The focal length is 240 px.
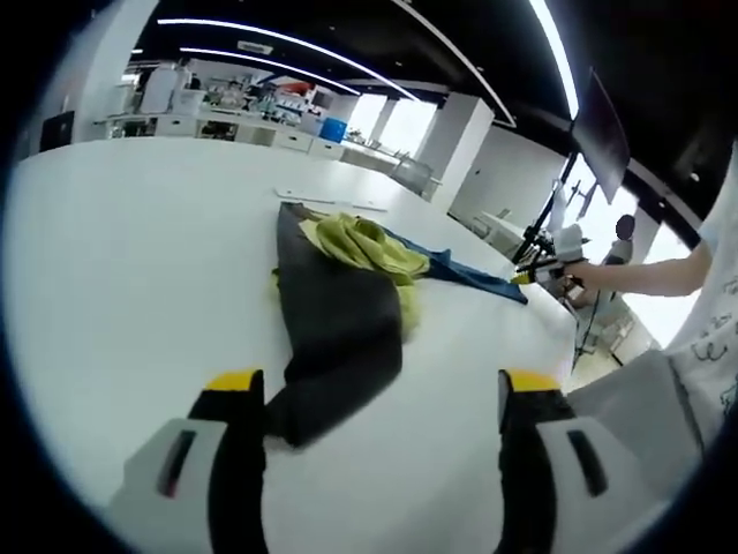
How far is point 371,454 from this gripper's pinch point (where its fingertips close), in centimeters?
7.6

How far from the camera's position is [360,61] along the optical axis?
12.754 feet

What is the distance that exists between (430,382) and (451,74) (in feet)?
15.871

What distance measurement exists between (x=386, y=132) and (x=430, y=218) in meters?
6.025

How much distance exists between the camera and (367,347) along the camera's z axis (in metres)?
0.188

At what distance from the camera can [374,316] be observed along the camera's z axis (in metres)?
0.207

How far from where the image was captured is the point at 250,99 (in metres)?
4.267

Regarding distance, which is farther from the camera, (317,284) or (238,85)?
(238,85)

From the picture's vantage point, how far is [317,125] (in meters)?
2.441

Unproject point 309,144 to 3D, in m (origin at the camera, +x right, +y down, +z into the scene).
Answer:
(-0.711, -1.268, 2.161)

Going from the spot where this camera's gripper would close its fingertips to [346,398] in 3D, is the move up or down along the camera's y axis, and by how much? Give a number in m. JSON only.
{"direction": "down", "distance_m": 0.043}

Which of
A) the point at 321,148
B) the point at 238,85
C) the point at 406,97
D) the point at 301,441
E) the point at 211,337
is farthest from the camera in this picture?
the point at 406,97

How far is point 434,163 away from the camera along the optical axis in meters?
4.305

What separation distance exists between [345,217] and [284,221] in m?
0.102

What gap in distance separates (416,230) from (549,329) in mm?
409

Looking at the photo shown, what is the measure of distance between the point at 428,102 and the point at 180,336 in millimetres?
6442

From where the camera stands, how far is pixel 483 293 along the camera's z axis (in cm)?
44.3

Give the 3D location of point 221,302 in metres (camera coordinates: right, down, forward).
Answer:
(-0.142, 0.030, 0.184)

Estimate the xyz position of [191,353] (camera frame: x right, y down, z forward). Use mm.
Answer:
(-138, 62, 131)

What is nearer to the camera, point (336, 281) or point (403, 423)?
point (403, 423)

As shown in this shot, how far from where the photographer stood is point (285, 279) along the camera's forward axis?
218 mm

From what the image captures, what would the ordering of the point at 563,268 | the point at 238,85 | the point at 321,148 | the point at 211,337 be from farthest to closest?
the point at 238,85 > the point at 321,148 > the point at 563,268 > the point at 211,337

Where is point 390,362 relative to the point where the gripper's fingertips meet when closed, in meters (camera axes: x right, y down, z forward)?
(0.012, 0.031, 0.078)

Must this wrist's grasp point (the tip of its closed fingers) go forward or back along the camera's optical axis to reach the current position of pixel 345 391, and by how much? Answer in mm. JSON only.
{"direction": "forward", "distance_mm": 38}

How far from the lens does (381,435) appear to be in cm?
14.6

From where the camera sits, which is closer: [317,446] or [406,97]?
[317,446]

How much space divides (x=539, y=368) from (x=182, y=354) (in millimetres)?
434
